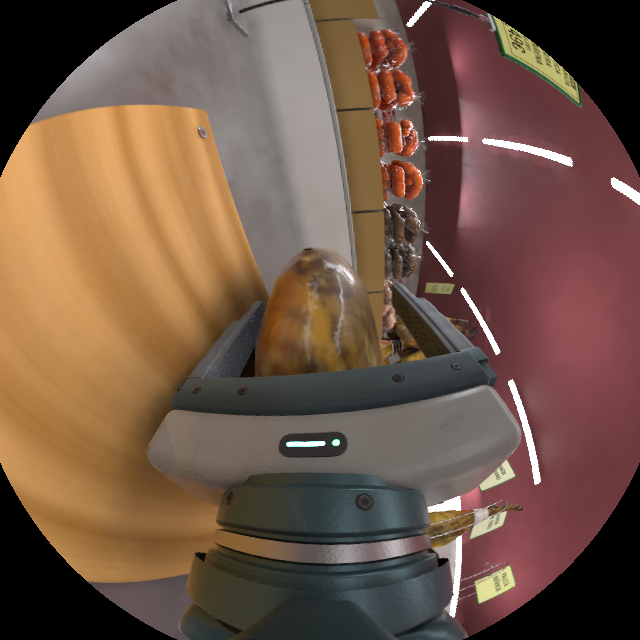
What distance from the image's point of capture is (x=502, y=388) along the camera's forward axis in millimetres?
2236

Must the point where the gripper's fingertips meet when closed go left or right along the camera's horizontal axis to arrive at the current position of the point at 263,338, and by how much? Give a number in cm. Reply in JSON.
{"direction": "left", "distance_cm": 4.1}

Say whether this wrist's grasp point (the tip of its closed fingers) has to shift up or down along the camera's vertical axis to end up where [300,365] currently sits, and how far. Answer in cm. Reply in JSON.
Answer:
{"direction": "down", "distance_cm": 4.2}

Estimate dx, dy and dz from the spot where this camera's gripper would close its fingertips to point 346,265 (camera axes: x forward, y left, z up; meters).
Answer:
(-0.033, -0.015, 0.029)

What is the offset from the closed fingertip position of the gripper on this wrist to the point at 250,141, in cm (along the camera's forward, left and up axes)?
(3.2, 11.9, 26.9)

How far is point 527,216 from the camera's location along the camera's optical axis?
54.87 inches

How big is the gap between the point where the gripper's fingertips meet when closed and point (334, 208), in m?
0.381

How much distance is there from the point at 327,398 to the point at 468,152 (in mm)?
4134

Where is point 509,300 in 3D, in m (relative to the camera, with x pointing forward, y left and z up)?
(2.087, -2.628, 0.270)

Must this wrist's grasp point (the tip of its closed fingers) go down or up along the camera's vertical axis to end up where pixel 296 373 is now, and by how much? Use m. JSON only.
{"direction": "down", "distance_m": 0.046}

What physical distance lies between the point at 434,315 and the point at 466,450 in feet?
0.334

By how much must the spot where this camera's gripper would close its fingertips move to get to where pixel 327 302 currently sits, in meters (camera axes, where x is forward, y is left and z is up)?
(-0.079, 0.003, -0.006)

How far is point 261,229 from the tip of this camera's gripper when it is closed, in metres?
0.179

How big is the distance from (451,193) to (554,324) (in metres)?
3.105

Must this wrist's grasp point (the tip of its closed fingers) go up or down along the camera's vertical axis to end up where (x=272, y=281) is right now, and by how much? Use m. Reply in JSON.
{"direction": "up", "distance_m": 0.046}

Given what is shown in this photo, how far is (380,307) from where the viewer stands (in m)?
0.806

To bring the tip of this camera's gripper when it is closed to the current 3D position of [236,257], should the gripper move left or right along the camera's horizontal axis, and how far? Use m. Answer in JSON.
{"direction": "left", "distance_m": 0.087}

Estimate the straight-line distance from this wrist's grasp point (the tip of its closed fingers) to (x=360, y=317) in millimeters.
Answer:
68

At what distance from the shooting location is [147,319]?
84mm

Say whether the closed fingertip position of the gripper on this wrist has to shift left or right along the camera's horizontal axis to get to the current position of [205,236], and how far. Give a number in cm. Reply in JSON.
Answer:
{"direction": "left", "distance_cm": 9.4}
